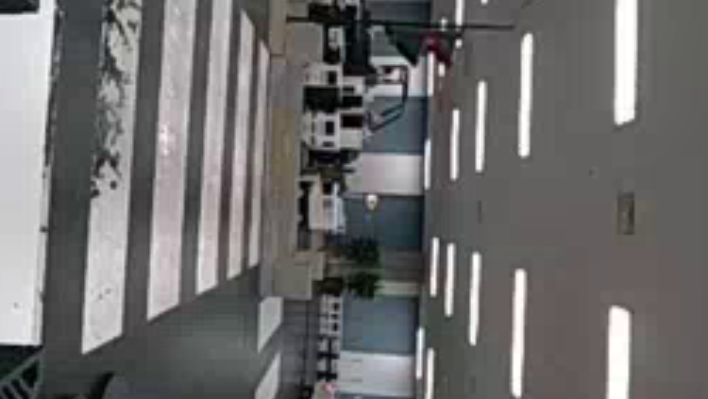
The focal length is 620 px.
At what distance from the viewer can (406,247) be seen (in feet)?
45.990

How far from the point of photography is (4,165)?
501 millimetres

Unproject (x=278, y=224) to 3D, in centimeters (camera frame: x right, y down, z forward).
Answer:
(-86.9, 28.7, 695.9)

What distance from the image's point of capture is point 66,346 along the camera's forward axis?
7.130 feet

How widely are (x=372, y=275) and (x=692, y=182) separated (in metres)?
10.713

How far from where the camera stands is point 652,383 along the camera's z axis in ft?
11.951

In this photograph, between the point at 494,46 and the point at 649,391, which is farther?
the point at 494,46

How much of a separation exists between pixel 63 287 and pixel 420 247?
478.02 inches

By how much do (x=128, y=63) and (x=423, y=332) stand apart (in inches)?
459.32

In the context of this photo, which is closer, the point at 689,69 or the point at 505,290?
the point at 689,69

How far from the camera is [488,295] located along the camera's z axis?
7974 millimetres

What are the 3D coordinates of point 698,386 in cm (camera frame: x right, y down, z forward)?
(161.9, 88.9, 320.2)

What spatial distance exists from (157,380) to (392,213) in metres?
10.998

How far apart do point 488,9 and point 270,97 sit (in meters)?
3.456

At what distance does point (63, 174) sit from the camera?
2.075 metres

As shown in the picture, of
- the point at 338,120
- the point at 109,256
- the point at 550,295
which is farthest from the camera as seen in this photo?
the point at 338,120

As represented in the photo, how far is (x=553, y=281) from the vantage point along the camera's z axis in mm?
5421

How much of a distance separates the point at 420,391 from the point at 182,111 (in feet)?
37.325

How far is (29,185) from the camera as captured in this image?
54.3 centimetres

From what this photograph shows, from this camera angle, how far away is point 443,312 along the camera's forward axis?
1131.9 cm

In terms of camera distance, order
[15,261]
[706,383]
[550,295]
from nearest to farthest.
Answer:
[15,261] → [706,383] → [550,295]

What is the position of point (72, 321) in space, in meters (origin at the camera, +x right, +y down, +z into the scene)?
(-1.062, 0.462, 2.213)

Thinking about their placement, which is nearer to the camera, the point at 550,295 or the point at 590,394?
the point at 590,394
